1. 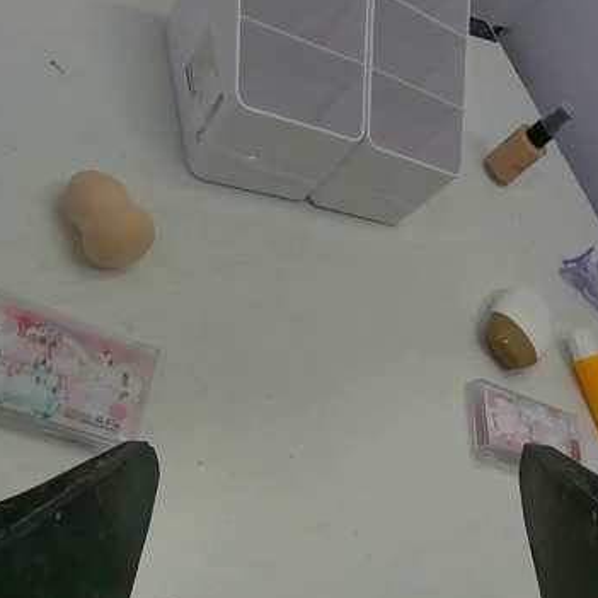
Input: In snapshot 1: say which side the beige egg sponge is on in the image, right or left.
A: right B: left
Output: B: left
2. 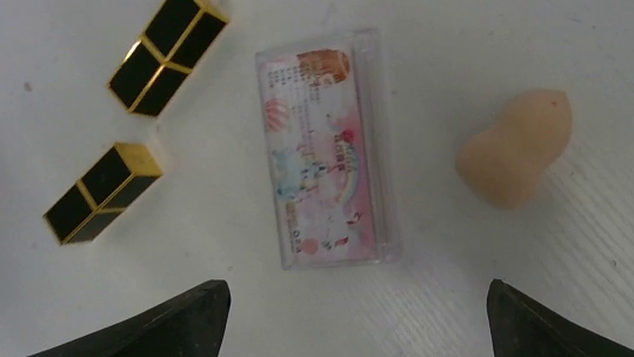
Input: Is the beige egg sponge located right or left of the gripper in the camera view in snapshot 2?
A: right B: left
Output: A: right
